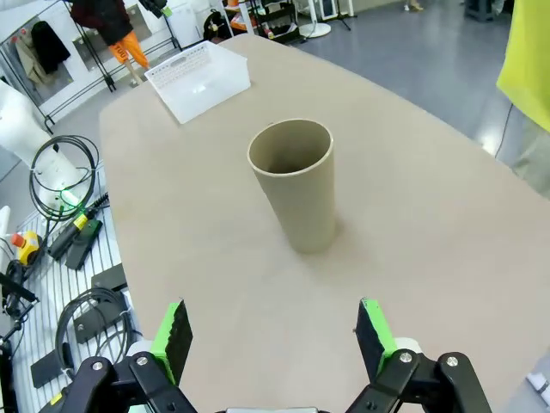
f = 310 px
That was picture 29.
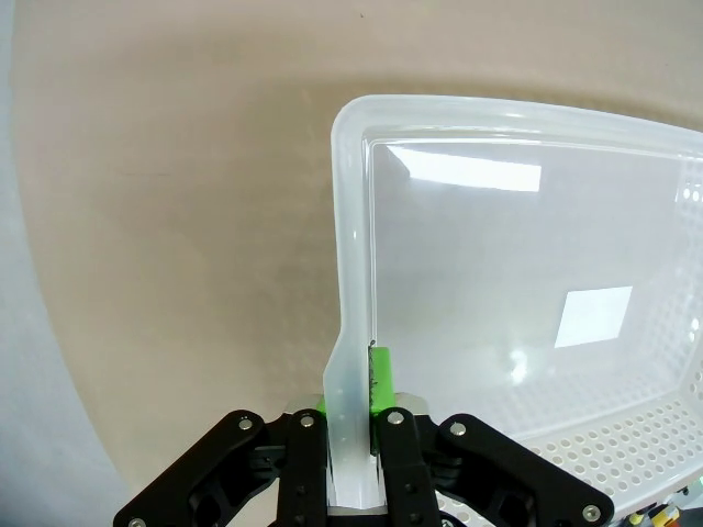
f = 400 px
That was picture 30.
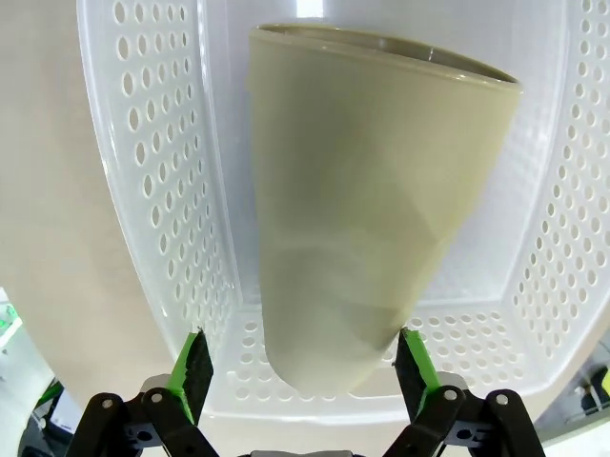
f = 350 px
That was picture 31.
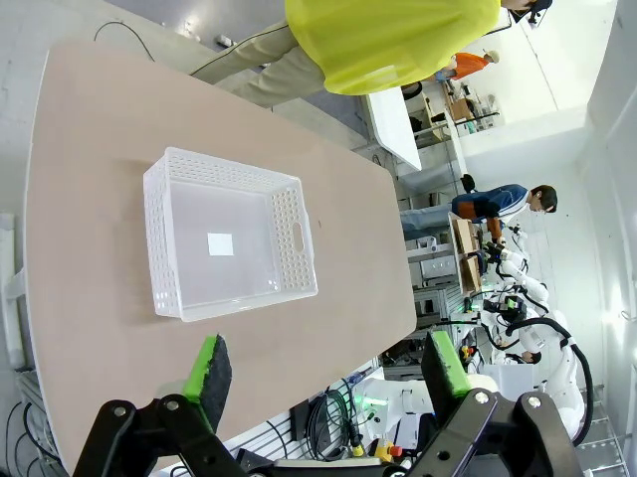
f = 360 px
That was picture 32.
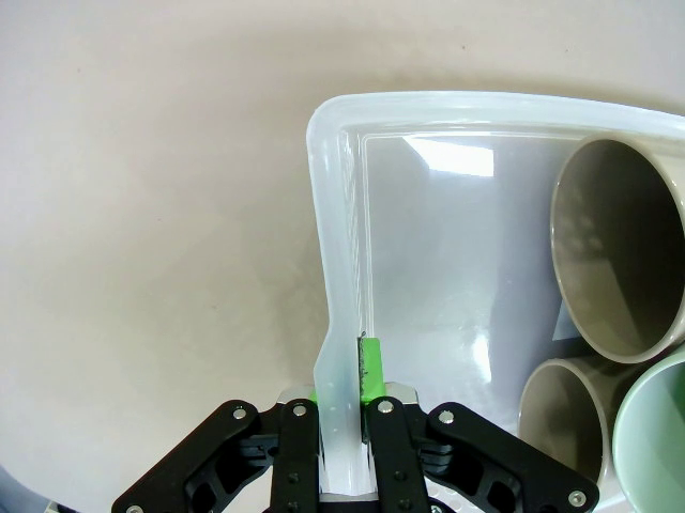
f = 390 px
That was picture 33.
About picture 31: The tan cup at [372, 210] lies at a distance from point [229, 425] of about 0.32 meters.
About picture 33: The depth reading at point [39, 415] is 0.24 meters.
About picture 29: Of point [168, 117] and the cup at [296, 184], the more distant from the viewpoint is point [168, 117].
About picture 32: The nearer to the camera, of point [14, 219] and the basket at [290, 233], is the basket at [290, 233].
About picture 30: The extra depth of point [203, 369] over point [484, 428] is 0.09 meters.
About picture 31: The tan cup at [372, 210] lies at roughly 0.09 meters from the camera.
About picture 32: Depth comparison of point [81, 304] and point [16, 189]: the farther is point [16, 189].
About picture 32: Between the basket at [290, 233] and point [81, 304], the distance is 0.39 meters.
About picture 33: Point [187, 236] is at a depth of 0.18 meters.
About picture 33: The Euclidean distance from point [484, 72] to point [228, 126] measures 0.11 meters.
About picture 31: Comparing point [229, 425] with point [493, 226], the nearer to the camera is point [493, 226].
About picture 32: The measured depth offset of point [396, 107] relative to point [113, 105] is 1.22 meters.
